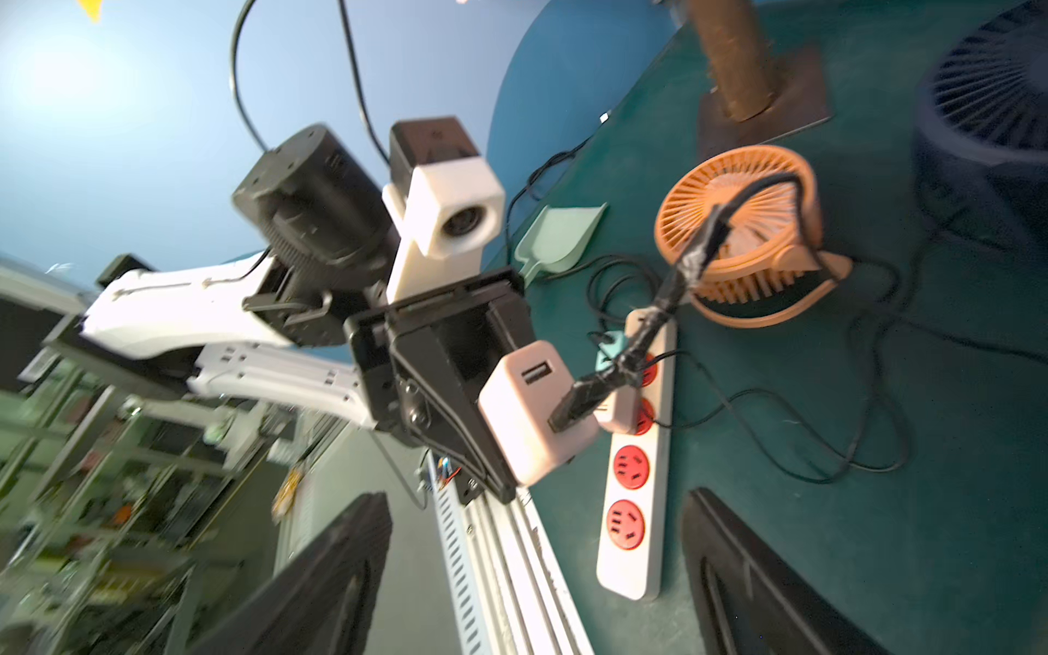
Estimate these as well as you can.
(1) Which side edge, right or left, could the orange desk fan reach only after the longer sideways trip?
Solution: left
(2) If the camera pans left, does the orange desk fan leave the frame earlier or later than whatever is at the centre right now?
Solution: earlier
